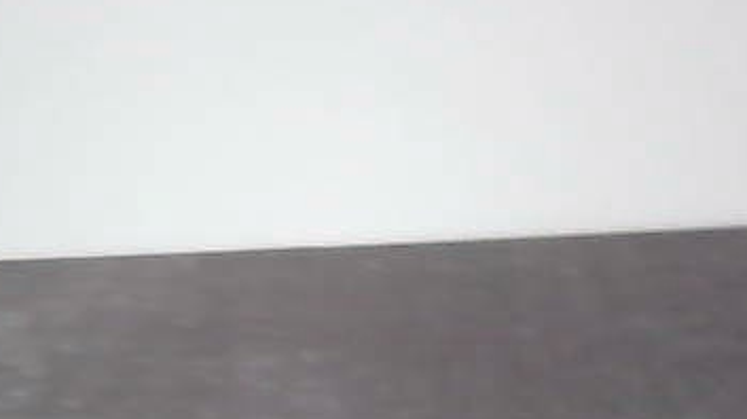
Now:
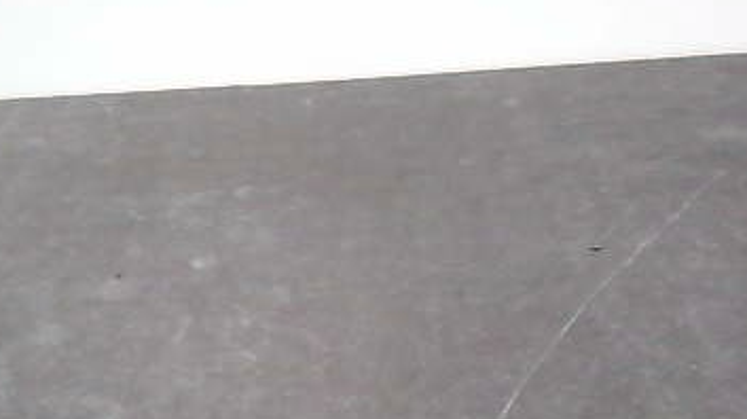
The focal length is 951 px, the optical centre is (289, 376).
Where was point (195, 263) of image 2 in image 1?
out of view
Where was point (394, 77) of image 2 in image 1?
[454, 241]
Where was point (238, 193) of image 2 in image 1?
[304, 358]
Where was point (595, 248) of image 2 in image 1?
out of view
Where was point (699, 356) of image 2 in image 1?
out of view
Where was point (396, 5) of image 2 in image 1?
[456, 178]
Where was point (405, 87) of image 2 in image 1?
[464, 252]
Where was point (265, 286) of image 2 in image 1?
out of view
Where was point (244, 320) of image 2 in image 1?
out of view
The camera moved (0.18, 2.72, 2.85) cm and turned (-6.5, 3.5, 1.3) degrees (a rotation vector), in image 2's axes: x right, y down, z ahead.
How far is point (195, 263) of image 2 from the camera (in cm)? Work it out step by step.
Same point in image 1: out of view, so can't triangulate
Depth: about 45.4 cm
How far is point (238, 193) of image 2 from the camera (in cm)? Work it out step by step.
Same point in image 1: (304, 358)
Lens distortion: small
With the camera's turn undone = (304, 358) rotated by (6.5, -3.5, -1.3) degrees = (244, 250)
Shift in y = 250 - 193 = 57 px
Pixels from centre = 250 - 376 = -126 px
Depth = (focal length * move down - pixels from centre * move ahead) / shift = (951 * 2.72 - (-126) * 2.85) / 57 = (2586.72 - (-359.1)) / 57 = 2945.82 / 57 = 51.7 cm
